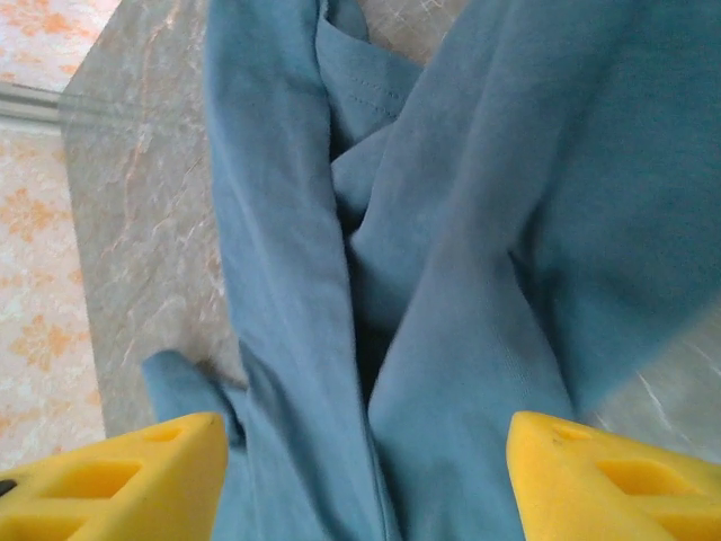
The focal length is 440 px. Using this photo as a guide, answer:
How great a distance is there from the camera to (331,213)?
0.549 feet

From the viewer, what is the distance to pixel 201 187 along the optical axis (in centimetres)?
27.9

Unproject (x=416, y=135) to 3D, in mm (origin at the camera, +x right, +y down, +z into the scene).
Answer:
(17, -43, 146)

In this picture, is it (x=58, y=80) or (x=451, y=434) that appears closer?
(x=451, y=434)

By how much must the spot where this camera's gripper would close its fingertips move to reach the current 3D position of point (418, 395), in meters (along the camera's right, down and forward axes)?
(0.017, 0.006, 0.048)

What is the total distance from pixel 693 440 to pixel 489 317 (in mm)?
62

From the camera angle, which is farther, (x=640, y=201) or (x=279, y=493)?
(x=279, y=493)

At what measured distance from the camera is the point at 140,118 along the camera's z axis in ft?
1.091

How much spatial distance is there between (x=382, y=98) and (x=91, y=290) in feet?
1.333

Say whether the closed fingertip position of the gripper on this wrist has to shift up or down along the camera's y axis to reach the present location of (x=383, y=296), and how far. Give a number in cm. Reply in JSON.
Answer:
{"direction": "up", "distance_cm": 2.4}

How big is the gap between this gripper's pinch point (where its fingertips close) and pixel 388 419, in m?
0.058

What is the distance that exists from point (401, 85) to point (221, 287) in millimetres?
170

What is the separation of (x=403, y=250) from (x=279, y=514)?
5.33 inches

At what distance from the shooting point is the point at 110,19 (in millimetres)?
356

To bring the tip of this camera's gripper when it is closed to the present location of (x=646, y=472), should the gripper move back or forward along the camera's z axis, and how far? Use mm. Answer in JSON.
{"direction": "back", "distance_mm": 23}

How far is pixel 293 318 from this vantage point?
0.554 feet

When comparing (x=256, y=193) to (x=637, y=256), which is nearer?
(x=637, y=256)

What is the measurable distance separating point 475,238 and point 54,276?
1.717 ft

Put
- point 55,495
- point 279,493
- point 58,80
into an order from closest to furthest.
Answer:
point 55,495
point 279,493
point 58,80

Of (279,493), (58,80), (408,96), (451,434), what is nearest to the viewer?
(451,434)

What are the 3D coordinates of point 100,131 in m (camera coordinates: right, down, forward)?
(-0.236, -0.121, 0.390)

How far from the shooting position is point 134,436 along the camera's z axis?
0.078 metres

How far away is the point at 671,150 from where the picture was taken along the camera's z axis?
11.4cm

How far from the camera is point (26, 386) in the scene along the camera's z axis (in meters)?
0.458

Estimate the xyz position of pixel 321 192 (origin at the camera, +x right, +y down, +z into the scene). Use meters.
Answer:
(-0.017, -0.029, 0.169)

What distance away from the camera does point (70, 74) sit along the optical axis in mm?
443

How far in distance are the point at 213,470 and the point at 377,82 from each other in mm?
140
